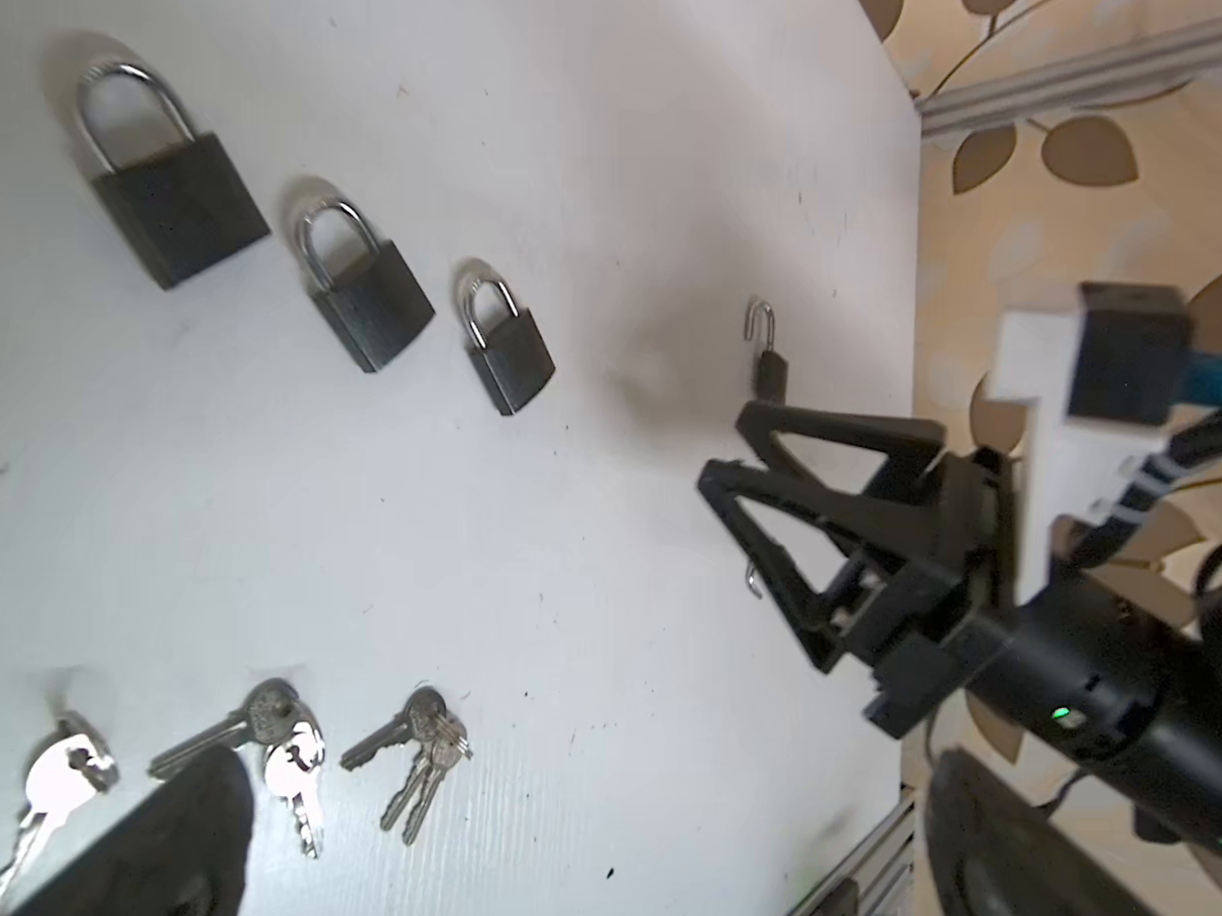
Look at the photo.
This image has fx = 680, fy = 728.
> To stop the lock @ (508, 353) from being pushed sideways into the padlock @ (179, 202), which side of the lock @ (508, 353) should a stopper go on, right or left, as the camera sees it?
left
> Suppose a gust pushed the lock @ (508, 353) leftward in the camera's view. Would that bring it nearer to the padlock @ (179, 202) side to side?
yes
> Does reaching the padlock @ (179, 202) with the camera take a longer move than reaching the lock @ (508, 353)?
no
